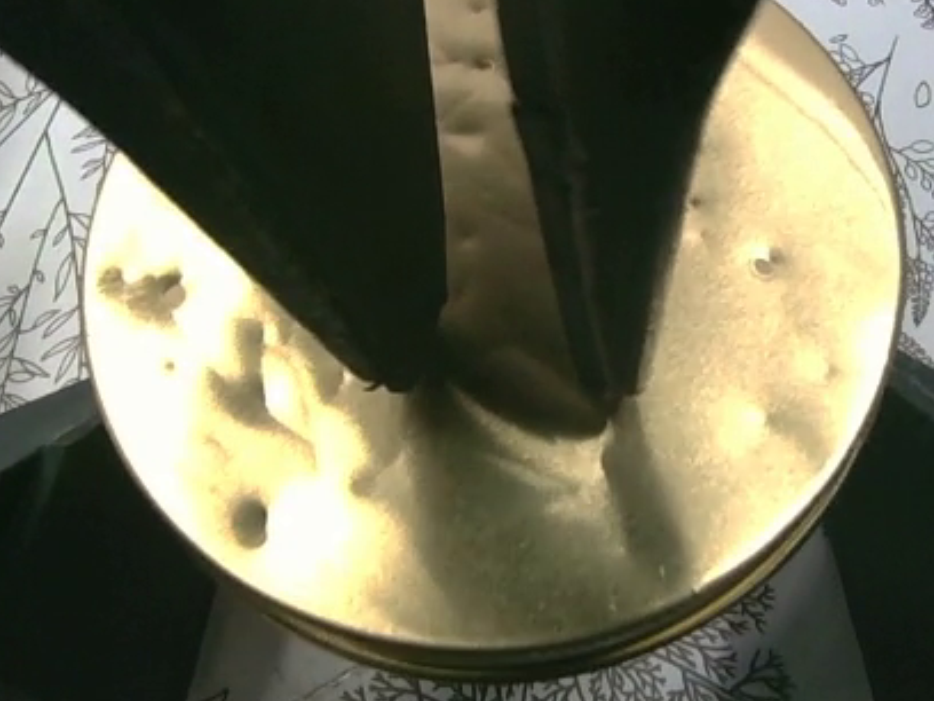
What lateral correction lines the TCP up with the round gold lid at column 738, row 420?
20 mm right
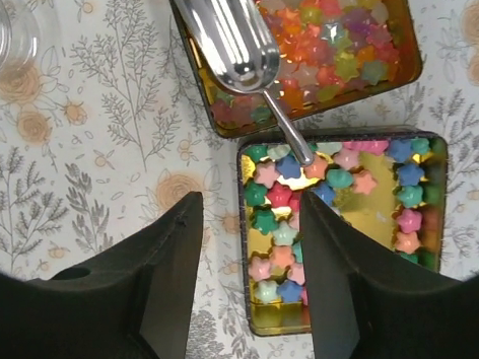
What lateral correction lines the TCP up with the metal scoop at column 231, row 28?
16 mm left
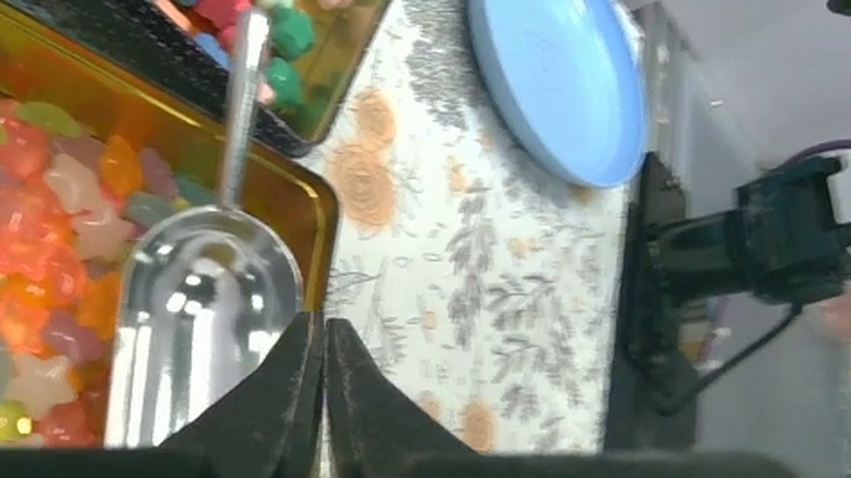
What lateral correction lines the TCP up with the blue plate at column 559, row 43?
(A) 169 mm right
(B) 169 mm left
(A)
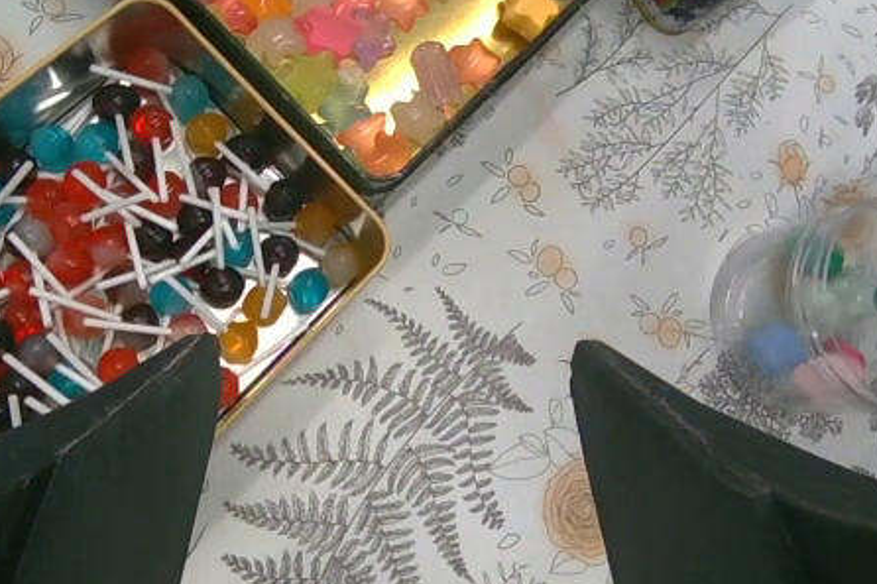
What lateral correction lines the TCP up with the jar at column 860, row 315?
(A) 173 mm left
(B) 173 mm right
(B)
